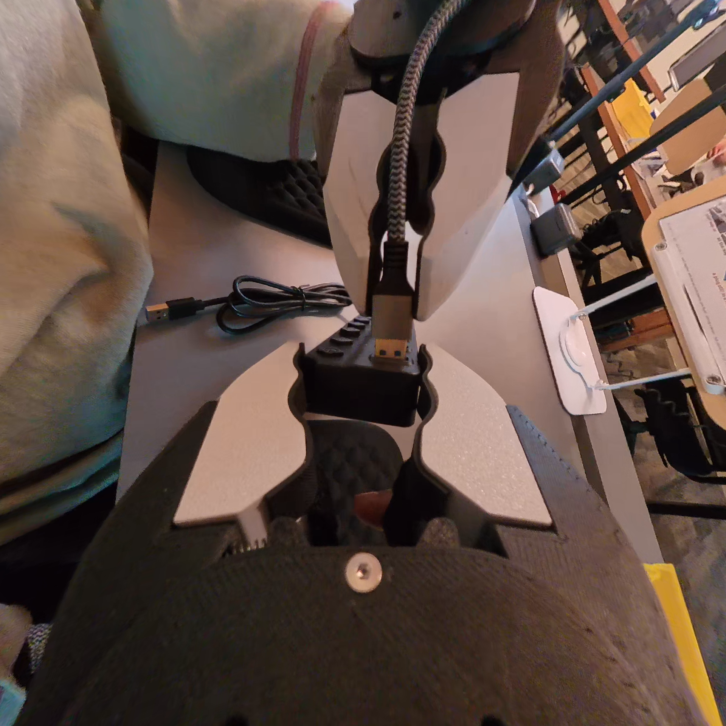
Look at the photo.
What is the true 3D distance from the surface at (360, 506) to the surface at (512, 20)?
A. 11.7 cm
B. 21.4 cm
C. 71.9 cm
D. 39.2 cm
B
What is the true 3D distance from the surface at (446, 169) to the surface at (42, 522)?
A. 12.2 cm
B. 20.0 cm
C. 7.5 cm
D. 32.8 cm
D
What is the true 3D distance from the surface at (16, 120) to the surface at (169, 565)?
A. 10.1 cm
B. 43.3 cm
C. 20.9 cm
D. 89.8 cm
C
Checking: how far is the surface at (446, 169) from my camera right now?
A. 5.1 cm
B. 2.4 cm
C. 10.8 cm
C
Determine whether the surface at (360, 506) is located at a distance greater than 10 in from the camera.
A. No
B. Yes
A
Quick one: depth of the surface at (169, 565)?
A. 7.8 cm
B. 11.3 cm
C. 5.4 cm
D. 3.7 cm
C
